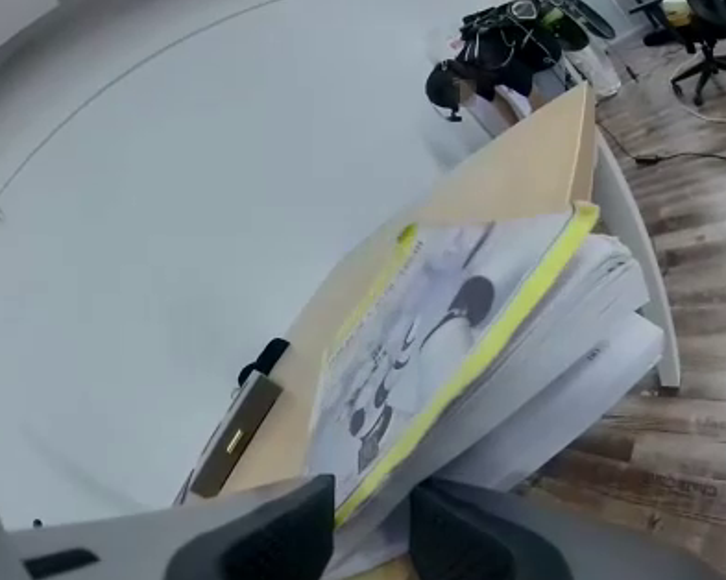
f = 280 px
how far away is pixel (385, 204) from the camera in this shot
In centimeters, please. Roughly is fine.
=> Estimated at 136cm.
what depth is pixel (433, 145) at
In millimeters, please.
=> It's about 1605mm away.
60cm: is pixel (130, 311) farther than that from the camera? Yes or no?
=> yes
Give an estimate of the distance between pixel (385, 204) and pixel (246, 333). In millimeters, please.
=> My estimate is 872mm.
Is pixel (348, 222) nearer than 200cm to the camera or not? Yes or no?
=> yes
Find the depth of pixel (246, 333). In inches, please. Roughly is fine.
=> Roughly 39in.
